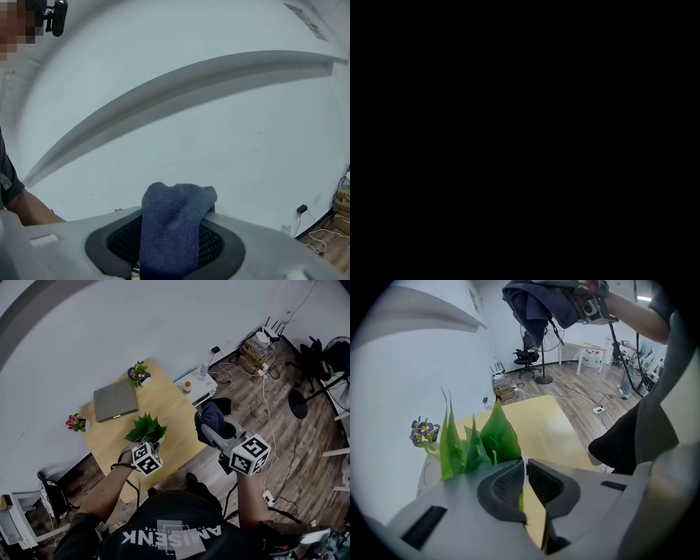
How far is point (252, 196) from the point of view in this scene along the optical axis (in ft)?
1.772

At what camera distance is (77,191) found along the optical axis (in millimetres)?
716

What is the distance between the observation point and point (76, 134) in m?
0.662

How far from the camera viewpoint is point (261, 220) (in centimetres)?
51.3

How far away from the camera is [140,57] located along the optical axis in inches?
20.88

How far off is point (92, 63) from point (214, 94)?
85.2 centimetres

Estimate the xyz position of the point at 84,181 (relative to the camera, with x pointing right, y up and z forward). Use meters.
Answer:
(-0.756, -0.325, 0.706)

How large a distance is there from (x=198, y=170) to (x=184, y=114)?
1.082ft

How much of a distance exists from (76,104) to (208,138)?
88.0cm

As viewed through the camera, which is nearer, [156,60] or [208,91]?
[156,60]

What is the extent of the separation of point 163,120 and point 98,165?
57.4cm

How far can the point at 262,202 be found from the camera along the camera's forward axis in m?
0.525

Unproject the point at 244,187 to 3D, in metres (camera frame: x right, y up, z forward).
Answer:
(0.416, -0.270, 0.553)

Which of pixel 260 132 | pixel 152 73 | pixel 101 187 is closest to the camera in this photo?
pixel 152 73

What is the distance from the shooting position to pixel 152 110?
2.148 ft

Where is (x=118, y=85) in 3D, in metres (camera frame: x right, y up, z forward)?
(-0.299, 0.301, 0.531)

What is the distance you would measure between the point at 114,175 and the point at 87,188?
1.165ft

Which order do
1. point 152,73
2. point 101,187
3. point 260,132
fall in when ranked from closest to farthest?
point 152,73
point 260,132
point 101,187

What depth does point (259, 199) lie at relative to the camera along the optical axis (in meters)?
0.531

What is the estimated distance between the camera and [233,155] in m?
0.578

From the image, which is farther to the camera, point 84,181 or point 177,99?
point 84,181

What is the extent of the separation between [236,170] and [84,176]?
110.1 cm

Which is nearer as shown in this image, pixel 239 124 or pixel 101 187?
pixel 239 124
